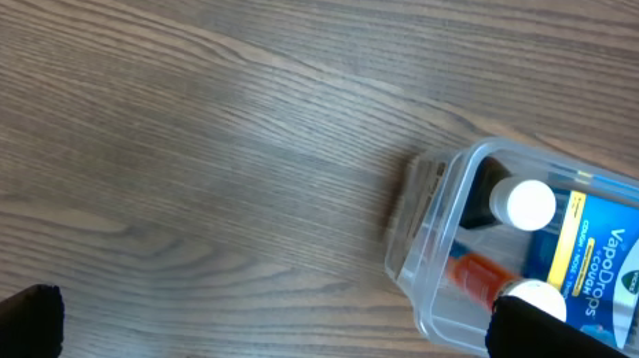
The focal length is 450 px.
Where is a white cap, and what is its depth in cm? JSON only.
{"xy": [521, 199], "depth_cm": 25.3}
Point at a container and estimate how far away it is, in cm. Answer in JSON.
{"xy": [426, 229], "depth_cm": 28.5}
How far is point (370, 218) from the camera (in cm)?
36.4
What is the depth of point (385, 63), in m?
0.36
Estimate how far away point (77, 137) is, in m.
0.34
